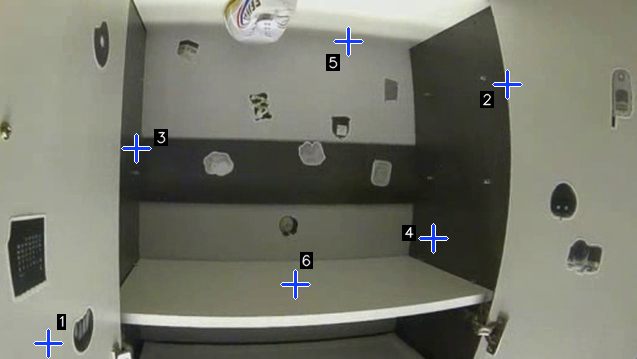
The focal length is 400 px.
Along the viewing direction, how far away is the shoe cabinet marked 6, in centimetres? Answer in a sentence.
From the lens, the shoe cabinet marked 6 is about 55.4cm away.
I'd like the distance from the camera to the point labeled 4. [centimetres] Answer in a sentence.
The camera sees the point labeled 4 at a depth of 67.4cm.
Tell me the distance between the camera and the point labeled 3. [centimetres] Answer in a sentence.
Relative to the camera, the point labeled 3 sits at a depth of 56.6cm.
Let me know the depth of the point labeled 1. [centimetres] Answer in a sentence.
The point labeled 1 is at a depth of 16.2cm.
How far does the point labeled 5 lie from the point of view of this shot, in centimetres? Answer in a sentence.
The distance between the lens and the point labeled 5 is 70.1cm.
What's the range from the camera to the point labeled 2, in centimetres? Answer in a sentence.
The depth at the point labeled 2 is 47.6cm.
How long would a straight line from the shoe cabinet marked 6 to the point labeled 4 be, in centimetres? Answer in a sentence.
The actual distance between the shoe cabinet marked 6 and the point labeled 4 is close to 27.1cm.
